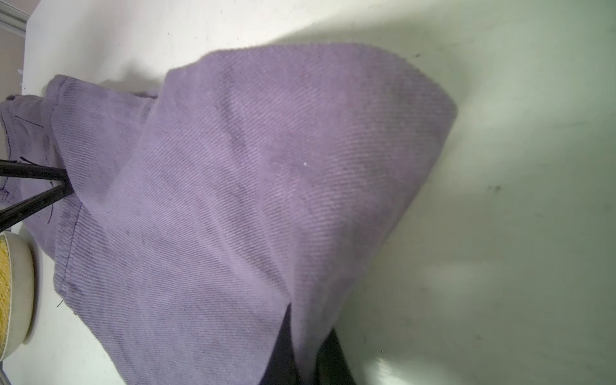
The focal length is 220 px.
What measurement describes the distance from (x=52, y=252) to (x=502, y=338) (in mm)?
405

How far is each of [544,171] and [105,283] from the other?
11.73 inches

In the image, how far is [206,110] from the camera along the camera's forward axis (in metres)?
0.10

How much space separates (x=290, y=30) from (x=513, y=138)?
115 millimetres

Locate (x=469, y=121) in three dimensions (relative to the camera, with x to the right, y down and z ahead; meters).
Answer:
(0.065, -0.026, 0.086)

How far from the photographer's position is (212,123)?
9.8cm

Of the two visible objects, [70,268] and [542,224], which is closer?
[542,224]

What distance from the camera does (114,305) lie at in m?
0.18

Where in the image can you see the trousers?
(266,167)

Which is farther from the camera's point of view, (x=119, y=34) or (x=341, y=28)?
(x=119, y=34)

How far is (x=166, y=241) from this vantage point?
13.6 centimetres

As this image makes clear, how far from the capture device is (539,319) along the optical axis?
7.5cm

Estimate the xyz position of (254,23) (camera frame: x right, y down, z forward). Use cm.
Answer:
(-3.3, -9.8, 13.5)

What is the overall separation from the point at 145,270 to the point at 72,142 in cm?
14.1

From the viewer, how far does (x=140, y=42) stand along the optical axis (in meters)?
0.21

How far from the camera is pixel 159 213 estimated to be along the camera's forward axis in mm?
130

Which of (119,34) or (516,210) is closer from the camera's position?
(516,210)

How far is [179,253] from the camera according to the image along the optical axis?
13.1cm
